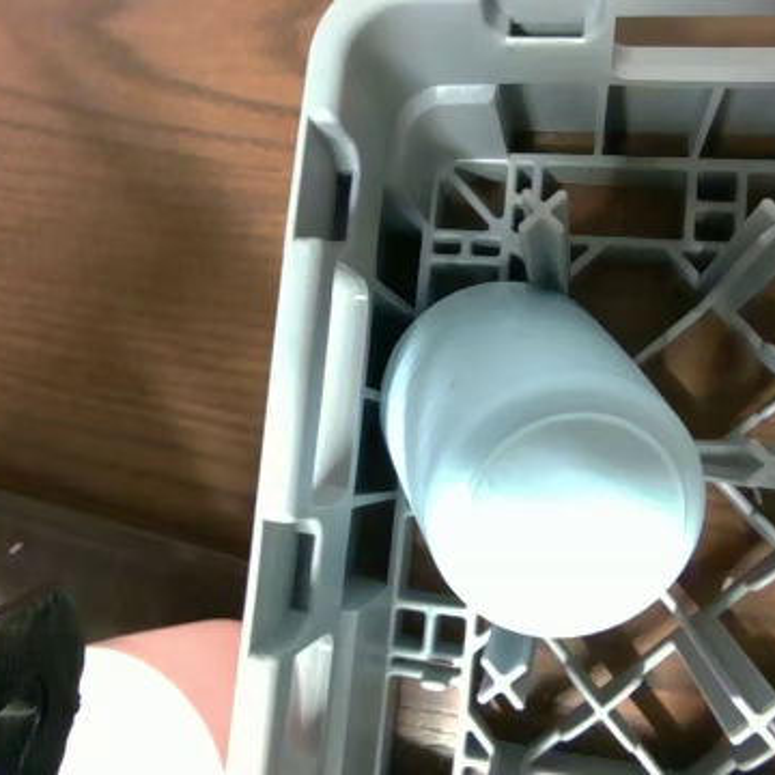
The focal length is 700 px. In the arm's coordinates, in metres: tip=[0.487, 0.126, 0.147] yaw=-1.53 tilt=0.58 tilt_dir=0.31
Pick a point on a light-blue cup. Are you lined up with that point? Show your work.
Light-blue cup: pixel (545, 485)
Where the gripper would land: (486, 589)
Error right in the image: about 0.012 m
Error up in the image: about 0.022 m
Image right, in the arm's axes = (cos(yaw), sin(yaw)) = (cos(-1.53), sin(-1.53)) = (0.041, -0.999)
Image up, in the arm's axes = (-sin(yaw), cos(yaw)) = (0.999, 0.041)
Move = error right * image right + error up * image up = 0.012 * (0.041, -0.999) + 0.022 * (0.999, 0.041) = (0.022, -0.011) m
Target = tip + move = (0.487, 0.126) + (0.022, -0.011) = (0.509, 0.115) m
Length of the move = sqrt(0.022^2 + (-0.011)^2) = 0.025 m
Lined up (within 0.02 m)? 0.025 >= 0.02, so no
